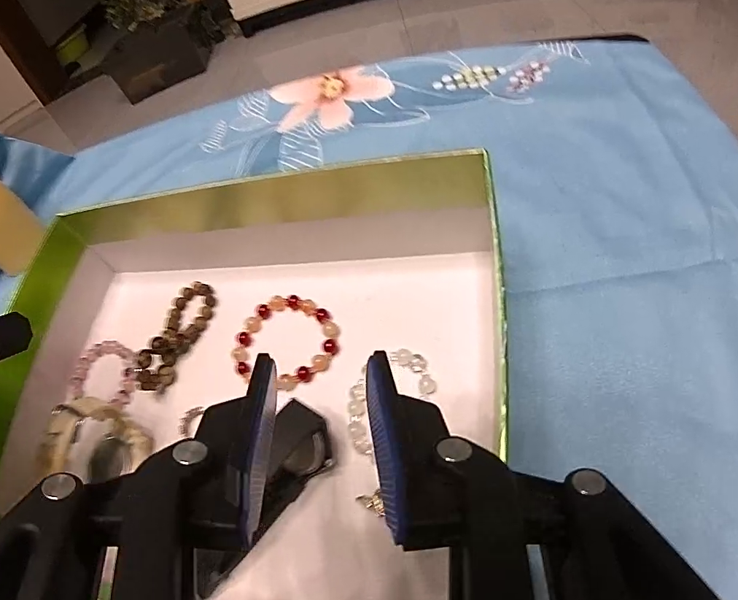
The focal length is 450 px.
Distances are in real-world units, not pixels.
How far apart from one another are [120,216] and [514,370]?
0.780 feet

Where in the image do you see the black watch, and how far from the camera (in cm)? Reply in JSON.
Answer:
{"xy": [300, 449], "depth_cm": 18.2}

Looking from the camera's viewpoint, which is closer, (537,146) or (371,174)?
(371,174)

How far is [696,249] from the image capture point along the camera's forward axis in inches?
8.07

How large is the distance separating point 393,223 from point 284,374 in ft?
0.31

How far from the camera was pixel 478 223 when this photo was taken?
21.8 centimetres

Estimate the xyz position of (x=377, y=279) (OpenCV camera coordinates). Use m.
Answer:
(0.005, -0.011, 0.247)

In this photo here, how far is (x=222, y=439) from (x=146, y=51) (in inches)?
69.28

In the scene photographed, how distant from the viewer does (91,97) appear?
5.714 feet

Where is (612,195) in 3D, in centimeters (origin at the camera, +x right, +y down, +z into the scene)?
(14.9, -5.9, 23.8)

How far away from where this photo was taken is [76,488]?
0.06m

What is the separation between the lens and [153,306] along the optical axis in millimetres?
277

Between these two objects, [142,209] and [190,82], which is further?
[190,82]

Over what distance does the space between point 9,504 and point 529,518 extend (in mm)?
290

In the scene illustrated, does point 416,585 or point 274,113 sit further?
point 274,113

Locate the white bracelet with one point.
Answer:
(357,411)

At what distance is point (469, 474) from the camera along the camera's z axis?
77 mm

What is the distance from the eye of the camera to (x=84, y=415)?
179 millimetres

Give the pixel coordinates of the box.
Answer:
(496, 288)

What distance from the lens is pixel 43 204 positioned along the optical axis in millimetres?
403

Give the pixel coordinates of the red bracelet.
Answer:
(289, 343)
